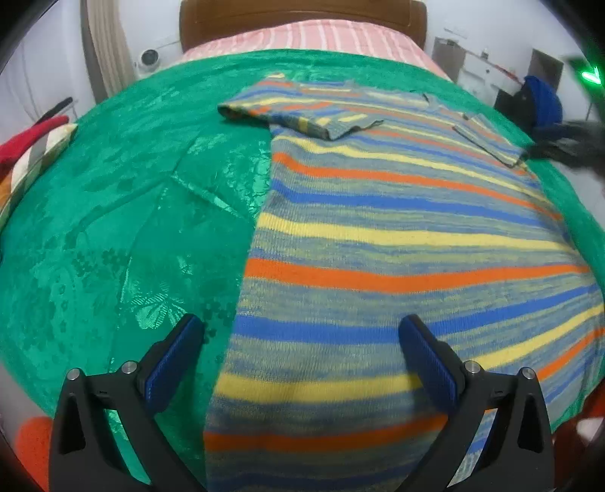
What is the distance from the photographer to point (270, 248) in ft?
0.41

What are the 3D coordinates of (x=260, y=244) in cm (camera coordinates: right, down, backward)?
(-1.9, -0.4, -12.7)

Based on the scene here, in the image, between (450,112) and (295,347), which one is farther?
(450,112)

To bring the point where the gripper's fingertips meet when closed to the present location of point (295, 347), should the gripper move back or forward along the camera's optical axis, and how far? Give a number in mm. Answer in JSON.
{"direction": "back", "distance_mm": 32}

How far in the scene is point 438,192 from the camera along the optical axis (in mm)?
154

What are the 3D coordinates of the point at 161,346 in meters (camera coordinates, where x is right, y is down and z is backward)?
(-0.054, 0.038, -0.079)

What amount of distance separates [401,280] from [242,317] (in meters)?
0.08

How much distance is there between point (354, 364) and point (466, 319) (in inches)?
2.74

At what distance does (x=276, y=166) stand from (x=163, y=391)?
0.487ft

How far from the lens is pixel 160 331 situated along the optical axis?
10.5cm

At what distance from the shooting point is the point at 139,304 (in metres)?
0.11

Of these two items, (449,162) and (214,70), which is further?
(214,70)

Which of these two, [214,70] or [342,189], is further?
[214,70]

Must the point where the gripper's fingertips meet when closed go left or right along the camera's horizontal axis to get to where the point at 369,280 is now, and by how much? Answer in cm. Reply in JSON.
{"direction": "right", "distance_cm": 3.7}

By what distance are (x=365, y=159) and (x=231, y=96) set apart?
25.7 centimetres

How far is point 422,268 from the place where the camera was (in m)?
0.12

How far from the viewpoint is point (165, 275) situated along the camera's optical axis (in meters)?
0.12

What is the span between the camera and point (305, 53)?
63.0cm

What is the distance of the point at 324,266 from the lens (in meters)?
0.12

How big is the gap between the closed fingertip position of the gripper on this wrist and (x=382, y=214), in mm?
80

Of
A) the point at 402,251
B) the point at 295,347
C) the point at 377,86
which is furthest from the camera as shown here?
the point at 377,86

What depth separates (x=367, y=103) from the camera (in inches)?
10.95

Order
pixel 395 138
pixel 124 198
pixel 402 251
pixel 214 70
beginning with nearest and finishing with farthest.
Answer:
pixel 402 251
pixel 124 198
pixel 395 138
pixel 214 70

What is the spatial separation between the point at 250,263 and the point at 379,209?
8.5cm

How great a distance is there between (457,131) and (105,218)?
0.43 metres

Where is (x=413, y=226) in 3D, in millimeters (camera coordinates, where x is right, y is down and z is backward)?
(73, -17, -135)

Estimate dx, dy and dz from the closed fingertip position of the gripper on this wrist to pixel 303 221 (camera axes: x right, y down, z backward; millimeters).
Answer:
(4, -53, -6)
